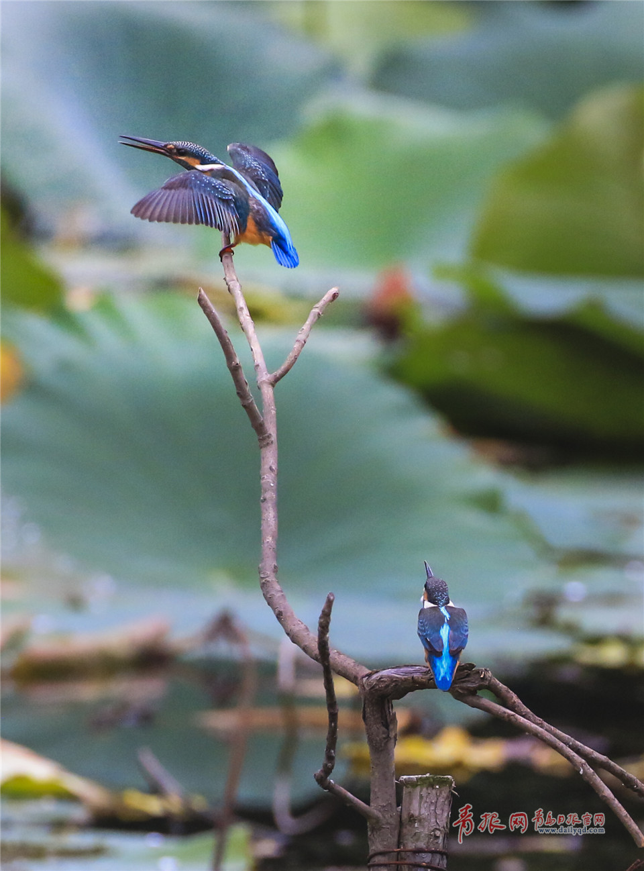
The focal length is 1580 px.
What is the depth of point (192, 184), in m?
1.228
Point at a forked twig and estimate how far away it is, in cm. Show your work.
Pixel: (235, 368)
Edges: (200, 287), (265, 441)
Apparent size = √((265 - 200)² + (441 - 287)²) = 167 px
Physical size ≈ 12.7 cm
Distance from the camera = focal length × physical size / apparent size = 1580 × 12.7 / 167 = 120.2 cm
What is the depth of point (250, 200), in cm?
126.4
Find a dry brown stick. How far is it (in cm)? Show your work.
Pixel: (270, 496)
Edges: (225, 235), (312, 657)
Apparent size = √((312 - 225)² + (657 - 235)²) = 431 px
Physical size ≈ 33.2 cm
Distance from the camera = focal length × physical size / apparent size = 1580 × 33.2 / 431 = 121.7 cm
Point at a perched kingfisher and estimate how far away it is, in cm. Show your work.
Pixel: (220, 195)
Edges: (121, 143), (290, 233)
Apparent size = √((290 - 121)² + (233 - 143)²) = 191 px
Physical size ≈ 15.2 cm
Distance from the camera = focal length × physical size / apparent size = 1580 × 15.2 / 191 = 125.7 cm
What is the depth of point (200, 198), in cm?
121.9
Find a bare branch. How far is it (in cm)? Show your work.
Pixel: (334, 721)
Edges: (329, 593), (345, 802)
Apparent size = √((345 - 329)² + (802 - 593)²) = 210 px
Physical size ≈ 15.2 cm
Distance from the camera = focal length × physical size / apparent size = 1580 × 15.2 / 210 = 114.4 cm
